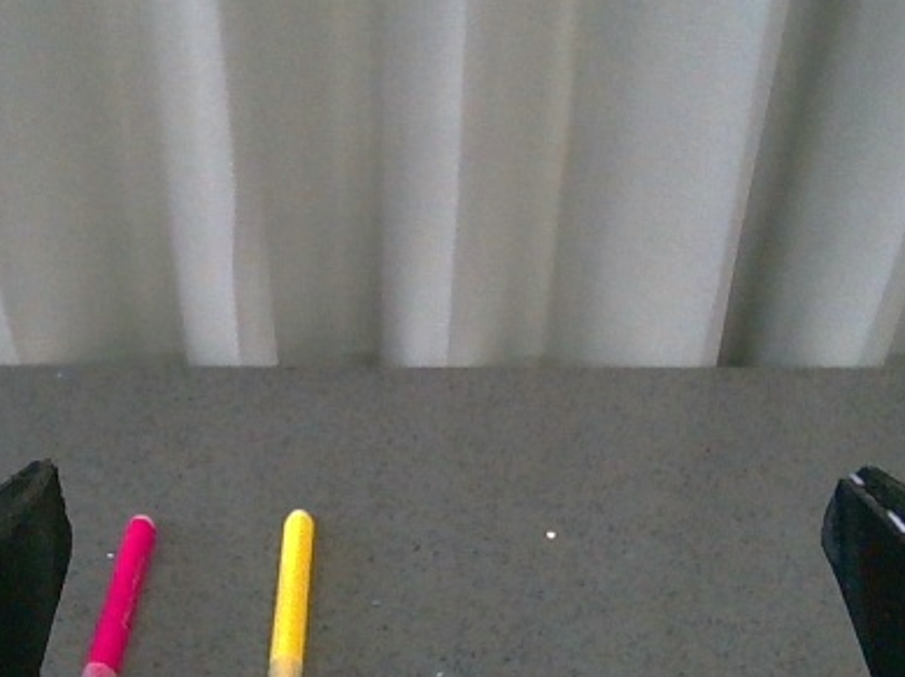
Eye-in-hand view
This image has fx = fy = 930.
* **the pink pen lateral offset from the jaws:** Left by 12.4 cm.
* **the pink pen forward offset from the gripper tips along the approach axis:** 20.5 cm.
